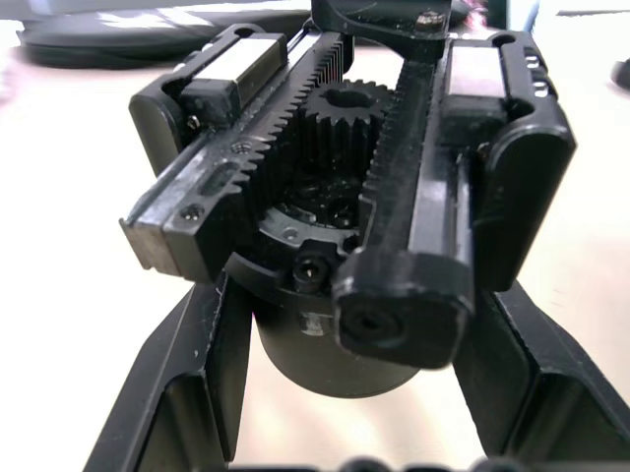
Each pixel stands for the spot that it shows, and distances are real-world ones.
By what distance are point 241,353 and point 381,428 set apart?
0.05 m

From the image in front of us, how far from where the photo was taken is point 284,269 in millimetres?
63

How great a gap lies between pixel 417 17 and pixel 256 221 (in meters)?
0.05

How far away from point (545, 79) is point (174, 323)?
72 mm

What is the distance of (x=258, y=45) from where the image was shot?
0.240 feet

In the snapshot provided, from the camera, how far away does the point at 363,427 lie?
10.8 cm

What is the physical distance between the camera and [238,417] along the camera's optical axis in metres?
0.07

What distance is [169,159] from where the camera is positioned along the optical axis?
6.5 centimetres

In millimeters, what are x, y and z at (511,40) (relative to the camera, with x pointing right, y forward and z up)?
(35, 69, 35)

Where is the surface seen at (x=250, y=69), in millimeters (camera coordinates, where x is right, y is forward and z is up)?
(-11, 67, 28)

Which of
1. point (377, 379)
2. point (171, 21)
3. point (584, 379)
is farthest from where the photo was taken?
point (171, 21)

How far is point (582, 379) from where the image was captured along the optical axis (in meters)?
0.06

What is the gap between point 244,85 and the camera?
65mm

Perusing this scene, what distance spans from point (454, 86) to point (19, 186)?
0.26m

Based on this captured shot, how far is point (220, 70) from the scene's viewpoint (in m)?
0.07

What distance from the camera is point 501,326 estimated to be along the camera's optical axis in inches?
2.59

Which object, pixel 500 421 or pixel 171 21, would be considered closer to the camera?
pixel 500 421

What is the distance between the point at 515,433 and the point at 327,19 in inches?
3.36

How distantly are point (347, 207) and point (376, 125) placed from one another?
16 millimetres

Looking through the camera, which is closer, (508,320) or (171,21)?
(508,320)

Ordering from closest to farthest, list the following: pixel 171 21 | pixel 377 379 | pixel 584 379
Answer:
pixel 584 379 → pixel 377 379 → pixel 171 21

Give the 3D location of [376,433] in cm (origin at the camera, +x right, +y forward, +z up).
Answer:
(1.7, 10.7, -5.4)
